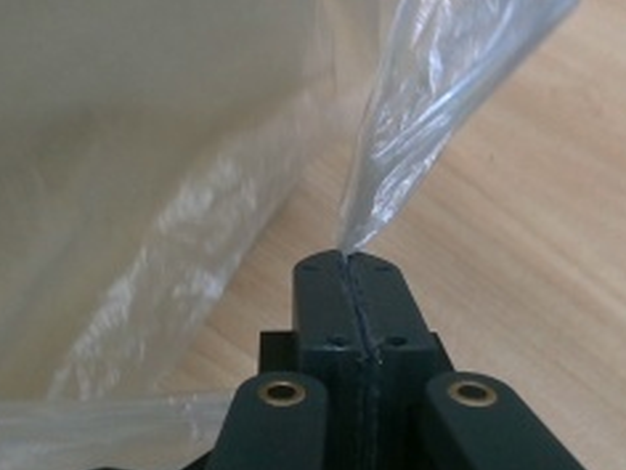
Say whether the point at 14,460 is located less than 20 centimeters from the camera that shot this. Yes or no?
Yes
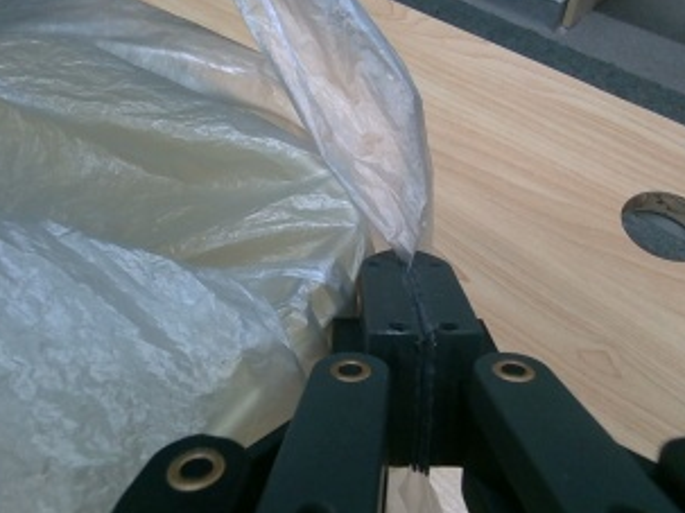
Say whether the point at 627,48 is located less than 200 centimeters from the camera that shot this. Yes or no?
Yes
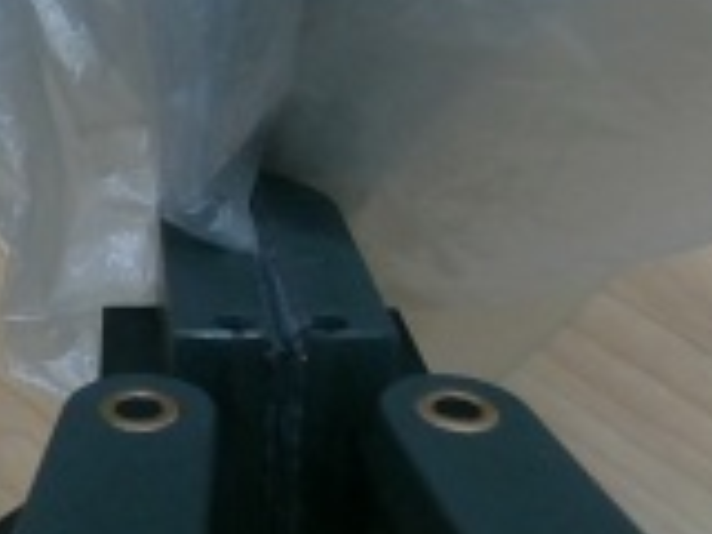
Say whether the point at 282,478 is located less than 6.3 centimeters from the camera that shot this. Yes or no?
No
